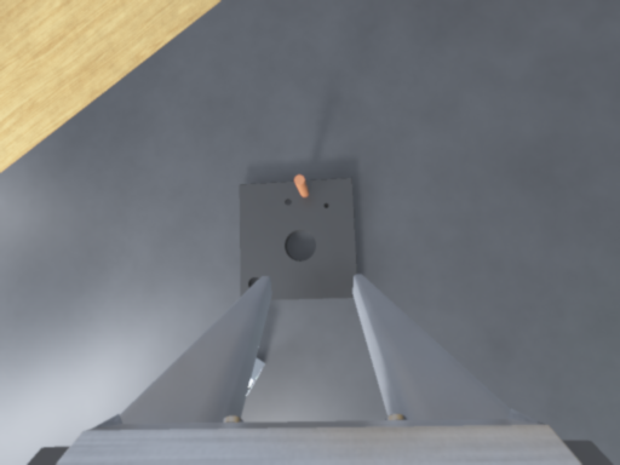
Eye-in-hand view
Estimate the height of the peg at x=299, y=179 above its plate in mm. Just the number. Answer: 43
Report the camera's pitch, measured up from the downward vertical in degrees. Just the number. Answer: 7
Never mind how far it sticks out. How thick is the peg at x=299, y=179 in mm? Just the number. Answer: 8
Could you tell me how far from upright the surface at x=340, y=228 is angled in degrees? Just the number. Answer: 90
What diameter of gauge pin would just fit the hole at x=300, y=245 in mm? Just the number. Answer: 30
